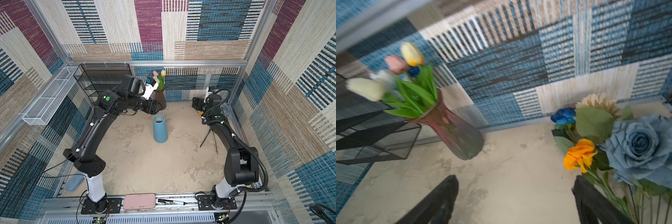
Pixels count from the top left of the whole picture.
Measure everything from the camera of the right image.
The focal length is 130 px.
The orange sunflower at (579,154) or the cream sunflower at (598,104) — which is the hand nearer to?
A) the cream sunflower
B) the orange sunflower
B
